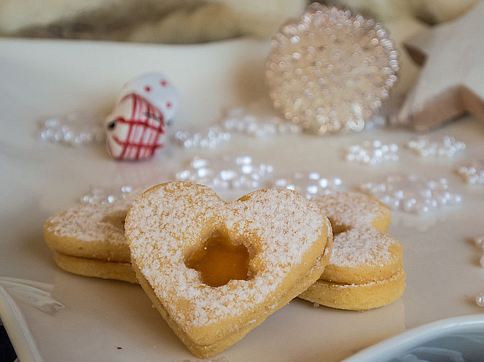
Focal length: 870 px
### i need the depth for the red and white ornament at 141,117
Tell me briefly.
About 30.5 cm.

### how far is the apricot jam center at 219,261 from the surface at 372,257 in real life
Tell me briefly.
3.9 cm

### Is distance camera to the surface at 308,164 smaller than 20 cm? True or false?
false

